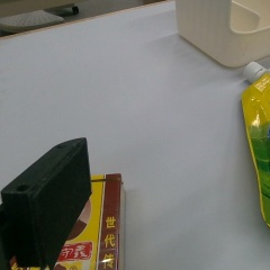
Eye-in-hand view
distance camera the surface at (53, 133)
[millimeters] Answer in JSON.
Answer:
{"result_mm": 241}
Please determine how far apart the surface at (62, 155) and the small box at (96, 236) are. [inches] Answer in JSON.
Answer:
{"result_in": 3.2}
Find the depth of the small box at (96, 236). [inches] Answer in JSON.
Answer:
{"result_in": 5.7}
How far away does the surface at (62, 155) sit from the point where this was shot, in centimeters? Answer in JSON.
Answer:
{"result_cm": 8.2}
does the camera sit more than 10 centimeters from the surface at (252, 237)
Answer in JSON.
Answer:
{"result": true}
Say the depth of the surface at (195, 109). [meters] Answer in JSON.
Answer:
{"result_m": 0.244}
